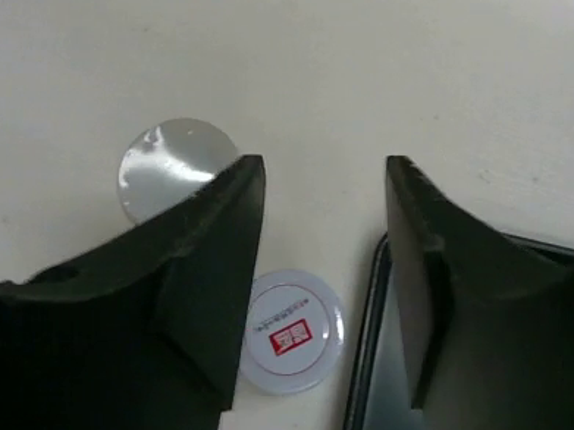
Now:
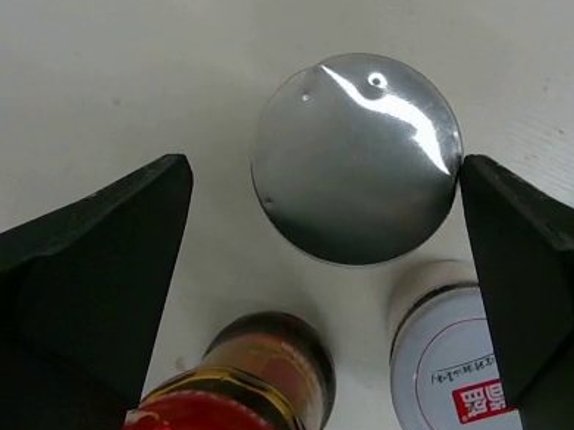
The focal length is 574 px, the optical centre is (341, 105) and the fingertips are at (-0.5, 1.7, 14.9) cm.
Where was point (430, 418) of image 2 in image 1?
[255, 356]
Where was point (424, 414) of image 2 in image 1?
[251, 353]
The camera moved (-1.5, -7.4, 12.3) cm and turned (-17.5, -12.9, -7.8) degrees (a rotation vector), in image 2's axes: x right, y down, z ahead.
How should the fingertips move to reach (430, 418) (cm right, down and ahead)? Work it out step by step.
Match in image 1: (255, 356)
Lens distortion: small
Without the rotation = (255, 356) rotated by (17.5, 12.9, 7.8) degrees = (368, 161)
Shift in y = 161 - 418 = -257 px
Pixels from centre = 161 - 105 = 56 px
Depth = (focal length * move down - pixels from centre * move ahead) / shift = (574 * (-7.4) - 56 * 12.3) / (-257) = (-4247.6 - 688.8) / (-257) = -4936.4 / (-257) = 19.2 cm
Right of the camera = (x - centre x) * depth / focal length = (430 - 341) * 19.2 / 574 = 3.0 cm
Down from the camera = (y - centre y) * depth / focal length = (418 - 105) * 19.2 / 574 = 10.5 cm
Offset = (right, down, depth) - fingertips = (3.0, 10.5, 19.2) - (-0.5, 1.7, 14.9) = (3.5, 8.8, 4.3) cm
Between the fingers? no
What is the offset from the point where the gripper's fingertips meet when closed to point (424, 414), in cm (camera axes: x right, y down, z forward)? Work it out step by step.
Match in image 1: (251, 353)
Lens distortion: small
Without the rotation = (251, 353) rotated by (17.5, 12.9, 7.8) degrees = (365, 157)
Shift in y = 157 - 414 = -257 px
Pixels from centre = 157 - 105 = 52 px
Depth = (focal length * move down - pixels from centre * move ahead) / shift = (574 * (-7.4) - 52 * 12.3) / (-257) = (-4247.6 - 639.6) / (-257) = -4887.2 / (-257) = 19.0 cm
Right of the camera ~ 2.8 cm
Down from the camera ~ 10.4 cm
Offset = (right, down, depth) - fingertips = (2.8, 10.4, 19.0) - (-0.5, 1.7, 14.9) = (3.3, 8.7, 4.1) cm
Between the fingers? no
